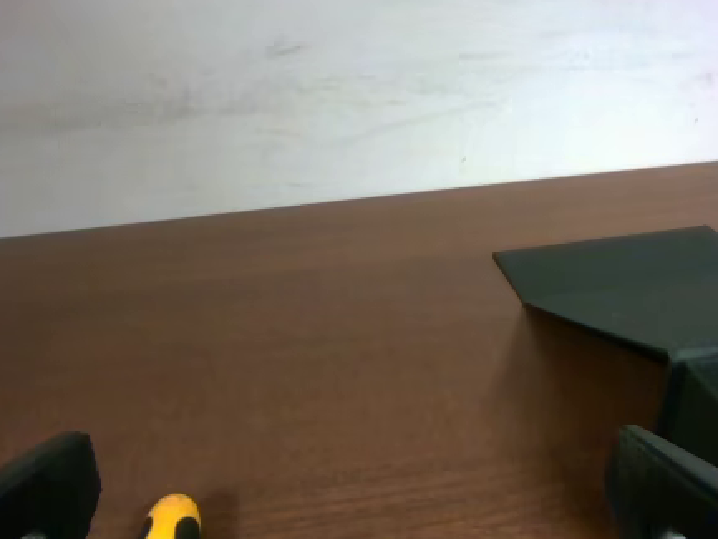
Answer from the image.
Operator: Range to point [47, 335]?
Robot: 17.3 inches
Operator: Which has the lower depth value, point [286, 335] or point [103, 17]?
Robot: Point [286, 335]
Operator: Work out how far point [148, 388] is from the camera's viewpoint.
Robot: 14.7 inches
